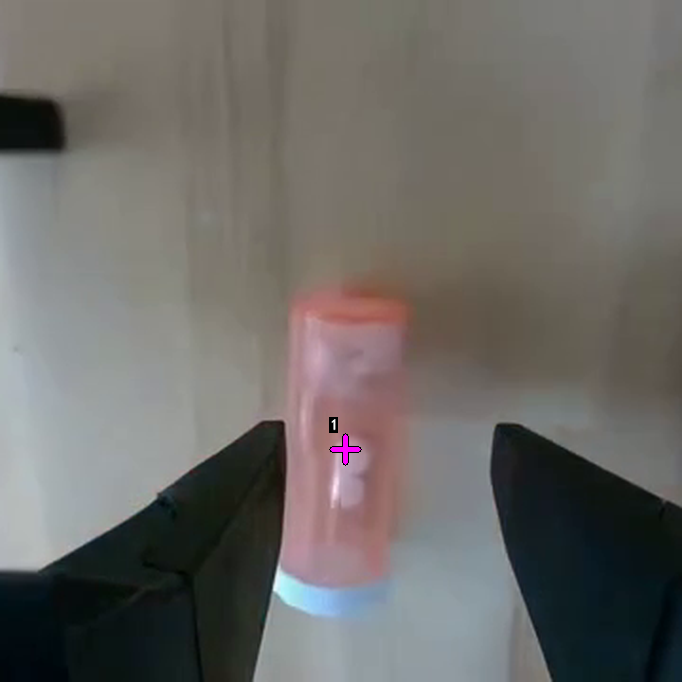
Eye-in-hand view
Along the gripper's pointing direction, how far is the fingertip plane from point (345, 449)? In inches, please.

0.6 inches

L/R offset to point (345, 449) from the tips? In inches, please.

0.4 inches to the left

